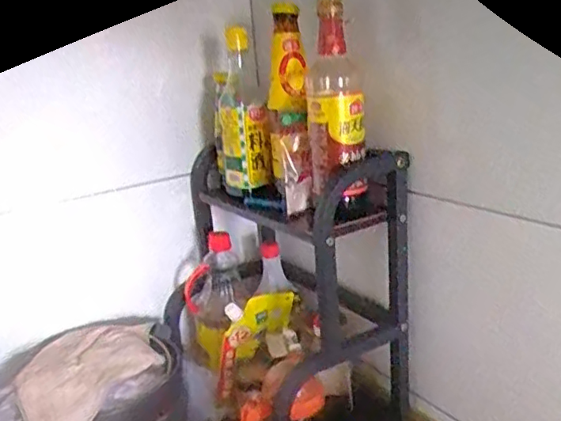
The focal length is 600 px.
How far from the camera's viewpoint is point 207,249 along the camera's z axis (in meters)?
0.947

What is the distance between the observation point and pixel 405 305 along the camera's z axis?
808 mm

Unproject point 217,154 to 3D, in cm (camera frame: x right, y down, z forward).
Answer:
(-9.8, -8.6, 92.6)

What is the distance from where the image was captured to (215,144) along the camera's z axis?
37.35 inches

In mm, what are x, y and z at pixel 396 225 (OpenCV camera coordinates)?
(148, 19, 767)

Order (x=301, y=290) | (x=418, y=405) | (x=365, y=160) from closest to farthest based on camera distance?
(x=365, y=160) → (x=418, y=405) → (x=301, y=290)

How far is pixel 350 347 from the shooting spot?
0.786m

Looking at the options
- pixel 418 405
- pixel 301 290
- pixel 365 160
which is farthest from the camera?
pixel 301 290

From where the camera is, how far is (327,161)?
72.1cm

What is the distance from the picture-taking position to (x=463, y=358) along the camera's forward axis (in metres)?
0.824

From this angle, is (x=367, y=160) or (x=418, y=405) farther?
(x=418, y=405)

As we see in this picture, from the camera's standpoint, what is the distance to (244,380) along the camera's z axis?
87.7 centimetres

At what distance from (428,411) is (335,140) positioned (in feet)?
1.331

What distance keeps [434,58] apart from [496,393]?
0.478 m

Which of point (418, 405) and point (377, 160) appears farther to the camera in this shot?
point (418, 405)

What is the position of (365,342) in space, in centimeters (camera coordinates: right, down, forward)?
(11.3, 17.6, 79.7)

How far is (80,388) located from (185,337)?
24.3 centimetres

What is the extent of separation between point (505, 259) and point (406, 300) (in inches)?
5.59

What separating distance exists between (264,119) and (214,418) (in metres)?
0.450

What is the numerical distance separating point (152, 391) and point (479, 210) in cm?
49.1

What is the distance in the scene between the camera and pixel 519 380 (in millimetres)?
815

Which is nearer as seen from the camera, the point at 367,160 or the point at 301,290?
the point at 367,160

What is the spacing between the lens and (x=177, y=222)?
123.7cm
